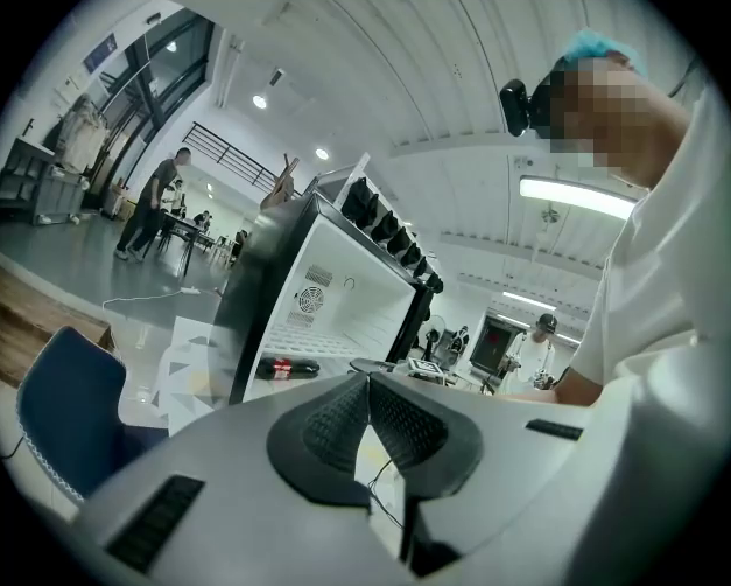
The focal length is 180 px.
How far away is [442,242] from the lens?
3054mm

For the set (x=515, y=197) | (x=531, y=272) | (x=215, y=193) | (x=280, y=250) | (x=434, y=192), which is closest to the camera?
(x=280, y=250)

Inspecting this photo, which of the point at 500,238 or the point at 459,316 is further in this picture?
the point at 459,316

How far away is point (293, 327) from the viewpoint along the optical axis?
19.07 inches

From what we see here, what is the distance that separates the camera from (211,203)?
127.53 inches

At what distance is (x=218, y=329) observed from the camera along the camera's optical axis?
0.348 metres

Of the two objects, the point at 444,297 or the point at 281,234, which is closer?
the point at 281,234

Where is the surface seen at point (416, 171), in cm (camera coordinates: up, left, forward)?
(149.1, -62.6, 184.6)

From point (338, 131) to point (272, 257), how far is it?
2.283 m

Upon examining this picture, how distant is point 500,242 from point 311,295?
10.313 feet

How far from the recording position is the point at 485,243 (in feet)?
8.470

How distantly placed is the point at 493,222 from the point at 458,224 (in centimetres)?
58.8

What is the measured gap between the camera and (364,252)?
322 millimetres

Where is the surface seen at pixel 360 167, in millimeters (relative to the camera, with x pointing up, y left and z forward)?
(774, 30, 947)

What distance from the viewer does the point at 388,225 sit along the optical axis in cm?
119.7

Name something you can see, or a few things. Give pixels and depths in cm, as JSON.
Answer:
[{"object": "bottle", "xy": [287, 368], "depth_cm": 44.5}]

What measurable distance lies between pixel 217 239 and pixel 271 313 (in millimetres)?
5066

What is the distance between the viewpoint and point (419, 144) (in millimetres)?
1436
